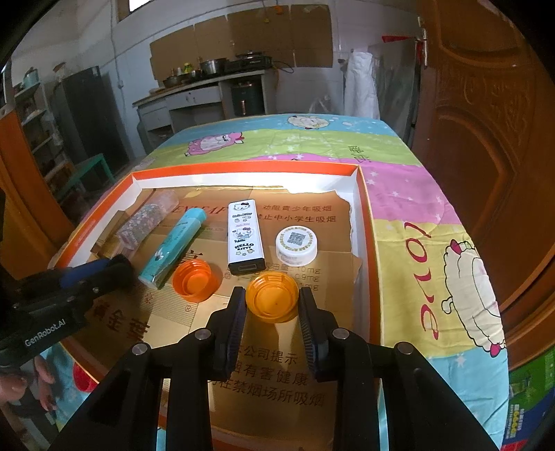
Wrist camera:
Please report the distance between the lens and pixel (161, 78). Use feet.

5.1

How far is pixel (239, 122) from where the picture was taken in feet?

1.5

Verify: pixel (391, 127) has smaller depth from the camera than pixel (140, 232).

no

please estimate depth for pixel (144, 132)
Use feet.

5.4

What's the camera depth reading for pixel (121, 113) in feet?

6.0

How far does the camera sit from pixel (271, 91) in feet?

4.6

